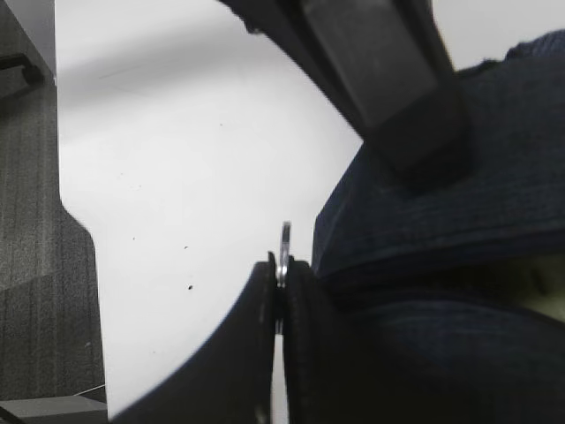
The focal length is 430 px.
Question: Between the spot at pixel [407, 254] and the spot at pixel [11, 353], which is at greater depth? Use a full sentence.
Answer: Between the spot at pixel [11, 353] and the spot at pixel [407, 254], the one that lies farther from the camera is the spot at pixel [11, 353].

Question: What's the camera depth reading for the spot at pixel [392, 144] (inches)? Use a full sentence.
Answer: Seen from the camera, the spot at pixel [392, 144] lies at a depth of 3.8 inches.

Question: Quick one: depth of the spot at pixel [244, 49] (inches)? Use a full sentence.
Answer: Measured from the camera, the spot at pixel [244, 49] is 17.9 inches away.

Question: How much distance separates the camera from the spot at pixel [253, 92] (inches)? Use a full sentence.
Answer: The z-distance from the camera to the spot at pixel [253, 92] is 16.4 inches.

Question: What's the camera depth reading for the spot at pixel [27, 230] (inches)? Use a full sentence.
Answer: The distance between the lens and the spot at pixel [27, 230] is 52.0 inches.

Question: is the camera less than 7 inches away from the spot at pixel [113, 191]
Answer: nope

